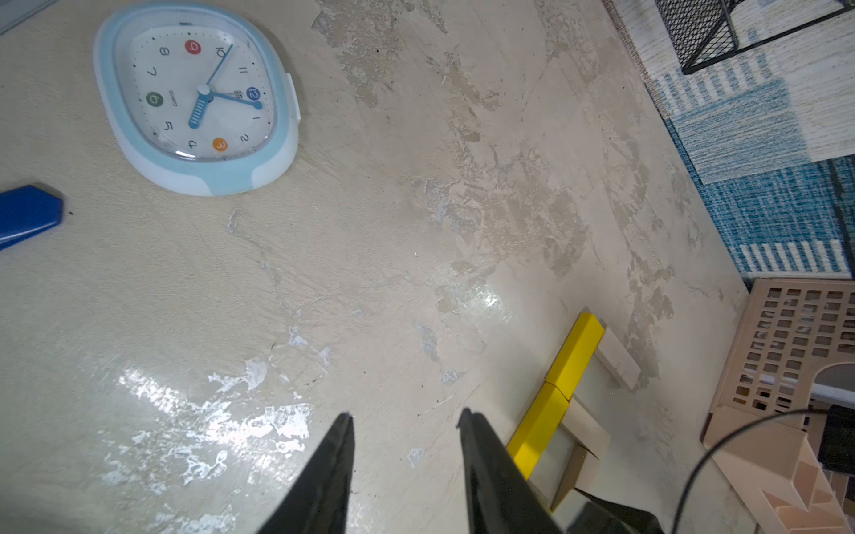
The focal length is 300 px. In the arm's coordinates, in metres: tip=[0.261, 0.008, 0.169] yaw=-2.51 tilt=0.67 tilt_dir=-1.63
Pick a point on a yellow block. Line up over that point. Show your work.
Yellow block: at (541, 419)
Spot straight below the gripper: (326, 335)
Offset right in the picture ≈ 0.218 m
Offset up in the picture ≈ -0.100 m
Picture right, in the arm's axes = (cos(yaw), sin(yaw)) = (cos(-2.51), sin(-2.51)) = (-0.807, -0.590)
Picture up, in the arm's axes = (-sin(yaw), cos(yaw)) = (0.590, -0.807)
Move = offset right × picture right + offset up × picture up = 0.218 × (-0.807, -0.590) + (-0.100) × (0.590, -0.807) = (-0.235, -0.048) m
Target = tip + move = (0.261, 0.008) + (-0.235, -0.048) = (0.026, -0.040) m
Distance to move = √((-0.235)² + (-0.048)²) = 0.240 m
Lined up before moving (within 0.02 m)? 0.240 ≥ 0.02, so no
